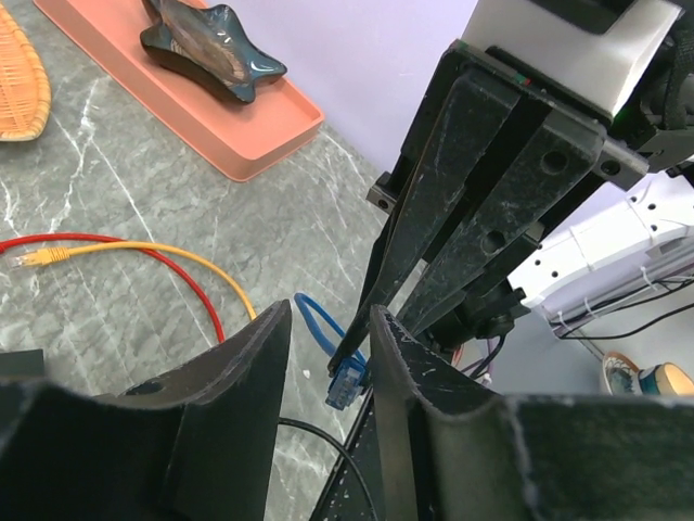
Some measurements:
<question>From this vantage point, how far off is the point at (43, 55), in cm?</question>
<answer>47.6 cm.</answer>
<question>distance from camera to the blue plug located at (345, 385), in cm?</question>
<answer>Around 16.0 cm.</answer>
<question>Can you tell how far the point at (120, 443) is from the camera, in cm?</question>
<answer>I'd say 4.7 cm.</answer>
